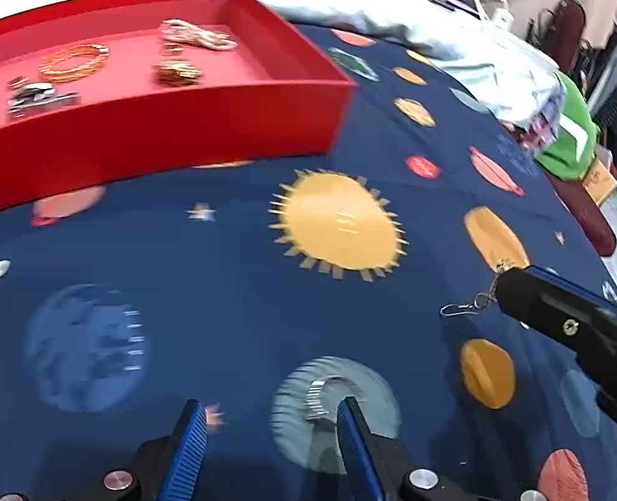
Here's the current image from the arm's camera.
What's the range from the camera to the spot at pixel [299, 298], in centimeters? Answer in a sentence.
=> The spot at pixel [299, 298] is at a depth of 15.9 centimeters.
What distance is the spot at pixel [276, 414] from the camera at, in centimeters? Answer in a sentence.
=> The spot at pixel [276, 414] is at a depth of 12.8 centimeters.
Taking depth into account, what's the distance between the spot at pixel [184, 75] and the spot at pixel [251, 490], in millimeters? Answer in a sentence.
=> The distance of the spot at pixel [184, 75] from the spot at pixel [251, 490] is about 246 millimeters.
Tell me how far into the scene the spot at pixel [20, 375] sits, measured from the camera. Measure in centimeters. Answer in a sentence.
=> The depth of the spot at pixel [20, 375] is 10.8 centimeters.
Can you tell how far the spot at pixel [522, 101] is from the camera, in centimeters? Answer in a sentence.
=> Along the camera's viewing axis, the spot at pixel [522, 101] is 54.1 centimeters out.
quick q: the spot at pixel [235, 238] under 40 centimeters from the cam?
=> yes
